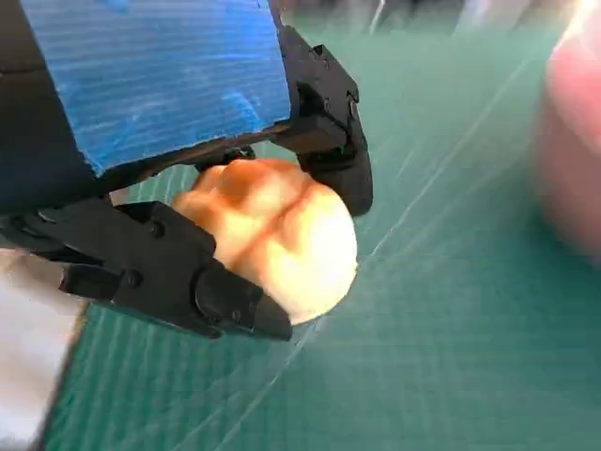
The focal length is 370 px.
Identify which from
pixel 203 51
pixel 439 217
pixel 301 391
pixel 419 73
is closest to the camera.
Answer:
pixel 203 51

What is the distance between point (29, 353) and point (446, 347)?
0.22 m

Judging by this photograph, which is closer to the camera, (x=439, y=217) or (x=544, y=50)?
(x=439, y=217)

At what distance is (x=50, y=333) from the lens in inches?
7.87

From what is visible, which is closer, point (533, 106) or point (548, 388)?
point (548, 388)

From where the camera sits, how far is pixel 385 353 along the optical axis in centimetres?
19.6

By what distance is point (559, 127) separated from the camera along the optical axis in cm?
18.1

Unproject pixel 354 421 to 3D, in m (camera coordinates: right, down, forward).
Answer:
(0.027, 0.093, 0.176)

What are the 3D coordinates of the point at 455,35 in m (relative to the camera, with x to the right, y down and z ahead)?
(0.172, -0.212, 0.401)

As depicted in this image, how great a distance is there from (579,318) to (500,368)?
0.199 feet

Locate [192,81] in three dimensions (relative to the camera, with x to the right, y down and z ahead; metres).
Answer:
(-0.018, -0.025, 0.062)

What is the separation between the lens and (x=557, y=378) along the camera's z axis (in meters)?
0.19

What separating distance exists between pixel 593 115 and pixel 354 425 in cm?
17.7

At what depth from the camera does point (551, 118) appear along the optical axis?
7.43 inches

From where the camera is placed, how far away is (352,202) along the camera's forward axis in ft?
0.44

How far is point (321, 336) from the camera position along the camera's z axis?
7.93 inches

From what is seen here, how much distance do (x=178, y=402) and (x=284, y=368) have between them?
0.178ft

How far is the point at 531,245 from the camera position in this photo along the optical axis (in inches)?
9.36

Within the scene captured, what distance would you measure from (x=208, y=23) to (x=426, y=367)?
0.616 feet

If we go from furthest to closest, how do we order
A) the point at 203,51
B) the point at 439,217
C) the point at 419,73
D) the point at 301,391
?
the point at 419,73 > the point at 439,217 > the point at 301,391 > the point at 203,51

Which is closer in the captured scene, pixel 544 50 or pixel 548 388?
pixel 548 388

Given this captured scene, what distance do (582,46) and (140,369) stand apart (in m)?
0.27

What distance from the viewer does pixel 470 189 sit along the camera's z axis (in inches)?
10.52
